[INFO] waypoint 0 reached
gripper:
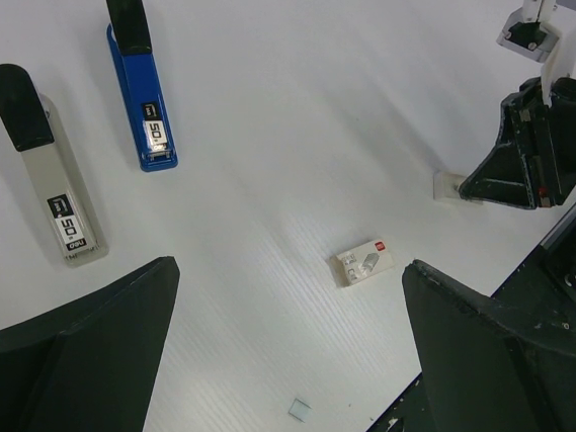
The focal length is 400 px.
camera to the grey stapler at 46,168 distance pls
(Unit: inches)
10.9
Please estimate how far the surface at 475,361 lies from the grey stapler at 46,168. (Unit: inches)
11.6
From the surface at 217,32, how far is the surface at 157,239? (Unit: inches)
8.7
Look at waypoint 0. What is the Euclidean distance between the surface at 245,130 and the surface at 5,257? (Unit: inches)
8.9
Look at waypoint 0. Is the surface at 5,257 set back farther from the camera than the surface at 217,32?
No.
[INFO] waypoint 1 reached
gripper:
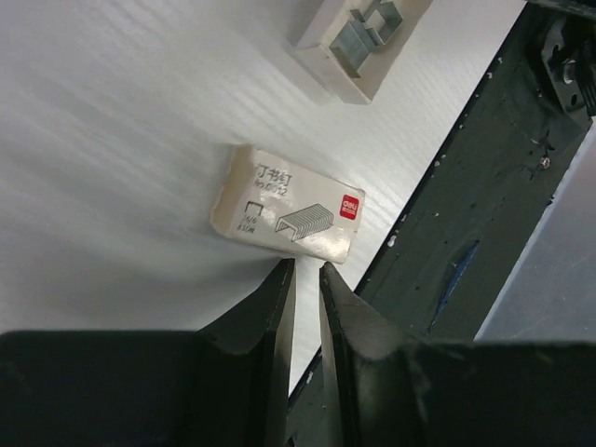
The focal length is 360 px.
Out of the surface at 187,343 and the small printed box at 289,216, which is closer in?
surface at 187,343
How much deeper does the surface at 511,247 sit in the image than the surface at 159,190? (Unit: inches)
4.8
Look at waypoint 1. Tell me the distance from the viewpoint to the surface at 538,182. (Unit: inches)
9.3
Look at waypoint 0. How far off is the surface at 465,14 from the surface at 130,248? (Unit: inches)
19.9
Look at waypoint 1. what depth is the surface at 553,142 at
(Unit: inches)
9.1
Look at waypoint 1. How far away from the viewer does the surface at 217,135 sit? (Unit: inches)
4.8
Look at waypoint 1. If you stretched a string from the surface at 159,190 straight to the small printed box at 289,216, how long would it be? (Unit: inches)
1.7
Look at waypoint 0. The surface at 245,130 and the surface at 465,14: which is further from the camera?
surface at 465,14
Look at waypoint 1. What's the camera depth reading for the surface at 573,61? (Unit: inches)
8.4
